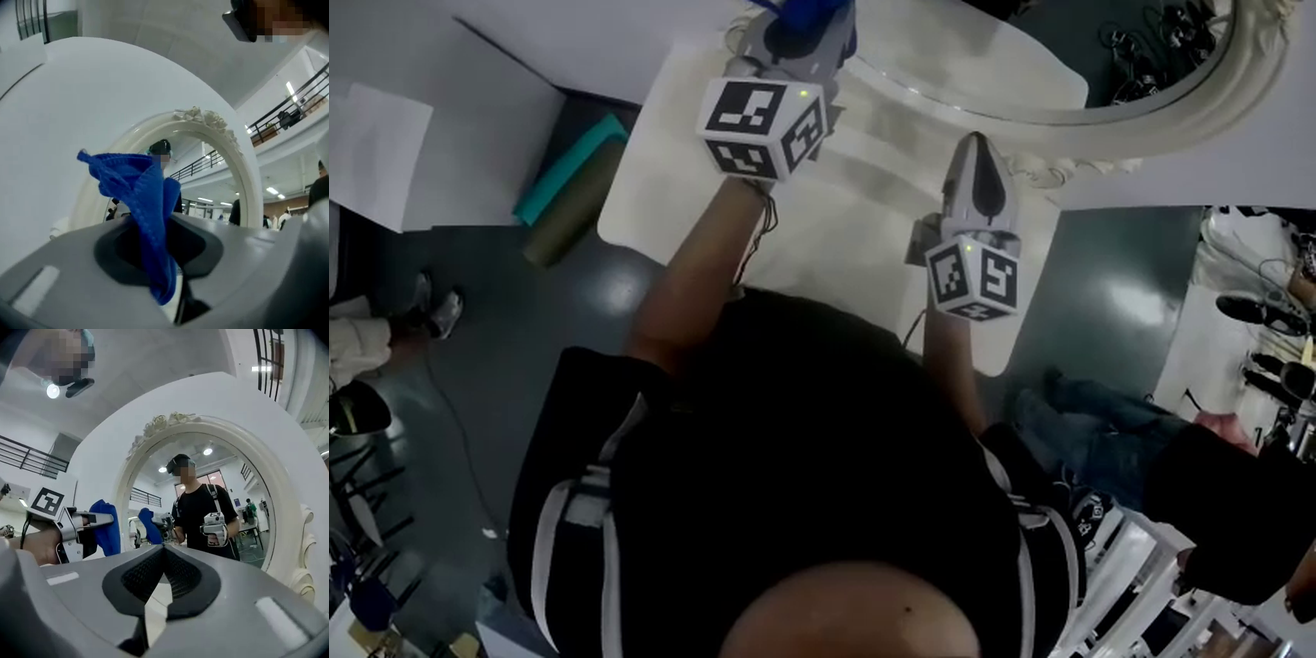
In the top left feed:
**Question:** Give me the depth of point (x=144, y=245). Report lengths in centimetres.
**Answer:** 7.4 cm from the camera.

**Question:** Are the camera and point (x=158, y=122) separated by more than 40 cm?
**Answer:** No.

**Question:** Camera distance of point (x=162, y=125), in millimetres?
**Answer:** Approximately 226 mm.

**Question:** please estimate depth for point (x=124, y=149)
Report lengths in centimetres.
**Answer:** 17.0 cm or so.

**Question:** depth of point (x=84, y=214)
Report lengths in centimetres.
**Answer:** I'd estimate 11.9 cm.

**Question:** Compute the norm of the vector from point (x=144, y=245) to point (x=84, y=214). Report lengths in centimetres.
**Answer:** Straight line: 12.2 cm.

